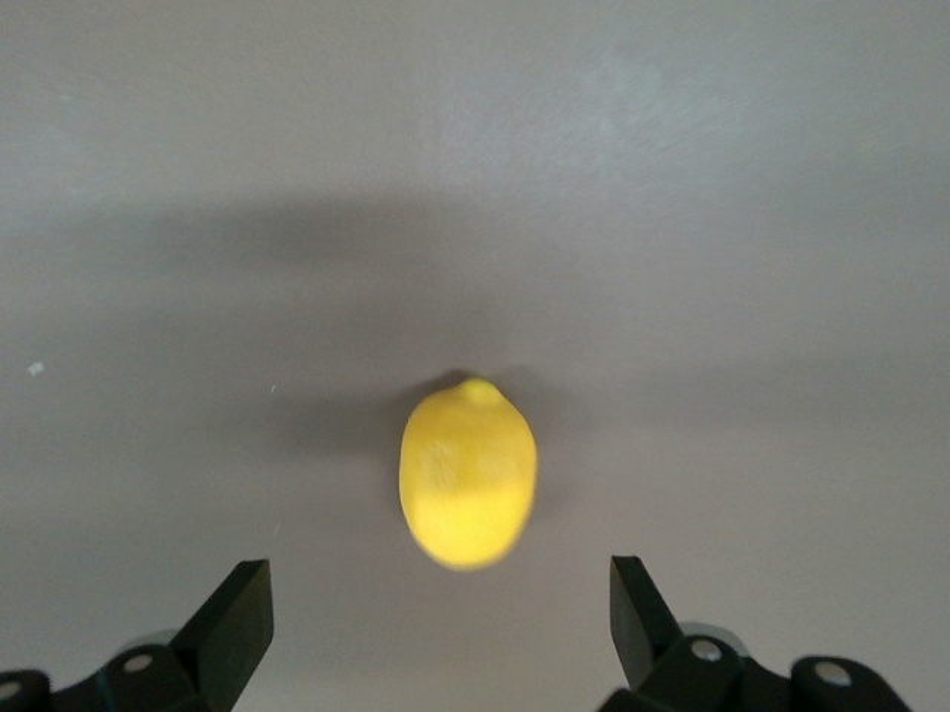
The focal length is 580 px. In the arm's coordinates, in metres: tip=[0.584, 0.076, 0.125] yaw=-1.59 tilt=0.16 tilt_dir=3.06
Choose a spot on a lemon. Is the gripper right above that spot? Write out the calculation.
Lemon: pixel (469, 453)
Spot straight below the gripper: (452, 446)
Offset right in the image ≈ 0.007 m
Offset up in the image ≈ -0.002 m
Image right, in the arm's axes = (cos(yaw), sin(yaw)) = (cos(-1.59), sin(-1.59)) = (-0.019, -1.000)
Image up, in the arm's axes = (-sin(yaw), cos(yaw)) = (1.000, -0.019)
Move = offset right × image right + offset up × image up = 0.007 × (-0.019, -1.000) + (-0.002) × (1.000, -0.019) = (-0.002, -0.007) m
Goal = tip + move = (0.584, 0.076) + (-0.002, -0.007) = (0.582, 0.069) m
Distance to move = √((-0.002)² + (-0.007)²) = 0.007 m
Lined up (within 0.02 m)? 0.007 < 0.02, so yes
